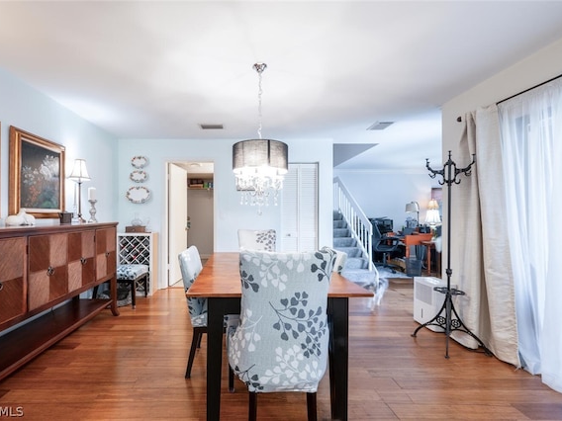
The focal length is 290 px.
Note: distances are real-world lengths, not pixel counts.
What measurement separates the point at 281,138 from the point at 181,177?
6.43 feet

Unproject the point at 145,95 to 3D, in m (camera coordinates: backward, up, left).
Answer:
(-2.83, 1.14, 1.34)

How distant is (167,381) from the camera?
2.06 meters

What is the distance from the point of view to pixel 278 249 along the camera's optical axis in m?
4.73

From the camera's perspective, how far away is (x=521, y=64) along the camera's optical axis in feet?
7.75

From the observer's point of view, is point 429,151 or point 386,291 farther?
point 429,151

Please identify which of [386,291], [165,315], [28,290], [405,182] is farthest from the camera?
[405,182]

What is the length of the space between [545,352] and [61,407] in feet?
10.6

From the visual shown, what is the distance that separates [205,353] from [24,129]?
260 centimetres

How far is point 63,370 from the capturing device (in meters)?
2.17

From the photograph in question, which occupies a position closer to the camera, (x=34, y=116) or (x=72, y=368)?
(x=72, y=368)

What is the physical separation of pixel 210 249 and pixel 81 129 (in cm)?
461

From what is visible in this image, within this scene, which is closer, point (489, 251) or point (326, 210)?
point (489, 251)

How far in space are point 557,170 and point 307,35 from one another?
194cm

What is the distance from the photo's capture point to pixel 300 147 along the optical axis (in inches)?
187

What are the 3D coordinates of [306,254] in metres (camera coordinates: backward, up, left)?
(-1.43, -0.21, -0.12)

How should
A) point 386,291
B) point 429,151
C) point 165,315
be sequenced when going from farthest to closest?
point 429,151, point 386,291, point 165,315

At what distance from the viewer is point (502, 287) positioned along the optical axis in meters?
2.44

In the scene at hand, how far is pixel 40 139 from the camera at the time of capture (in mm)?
2743

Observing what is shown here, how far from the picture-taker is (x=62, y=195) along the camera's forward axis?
10.3 ft

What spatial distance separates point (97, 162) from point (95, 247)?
150 cm

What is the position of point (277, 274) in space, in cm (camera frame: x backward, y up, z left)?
(-141, -31, 2)

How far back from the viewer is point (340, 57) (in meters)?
2.21
